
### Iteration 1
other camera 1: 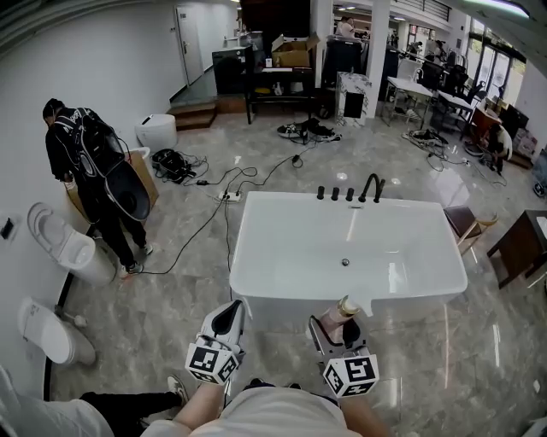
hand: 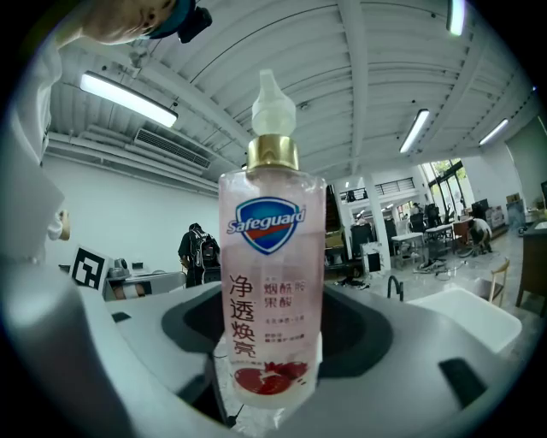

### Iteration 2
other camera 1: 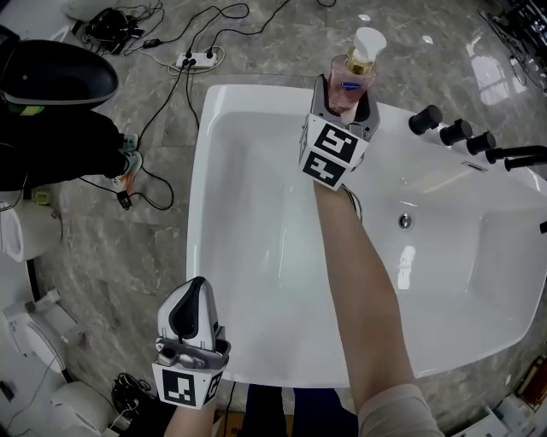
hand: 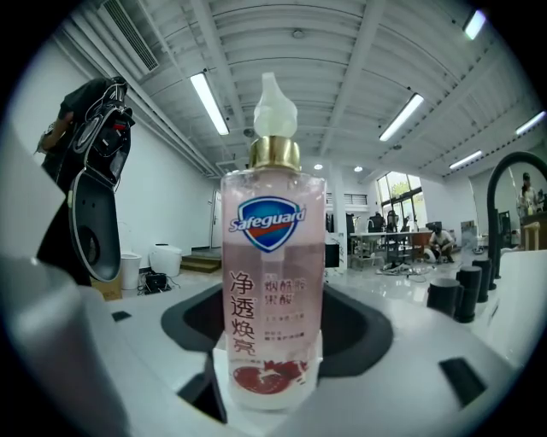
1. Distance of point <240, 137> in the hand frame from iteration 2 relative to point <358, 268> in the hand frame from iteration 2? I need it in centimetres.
386
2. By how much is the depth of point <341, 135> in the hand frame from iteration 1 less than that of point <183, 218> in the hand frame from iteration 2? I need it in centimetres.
77
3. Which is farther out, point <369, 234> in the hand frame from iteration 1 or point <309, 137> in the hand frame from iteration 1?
point <369, 234> in the hand frame from iteration 1
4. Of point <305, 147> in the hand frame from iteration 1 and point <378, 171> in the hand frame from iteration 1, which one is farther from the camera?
point <378, 171> in the hand frame from iteration 1
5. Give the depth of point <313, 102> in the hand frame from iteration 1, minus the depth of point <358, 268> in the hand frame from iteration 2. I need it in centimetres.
-109
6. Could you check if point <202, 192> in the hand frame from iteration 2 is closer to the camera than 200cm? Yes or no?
No
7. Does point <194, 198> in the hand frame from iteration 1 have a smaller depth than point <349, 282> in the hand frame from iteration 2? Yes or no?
No
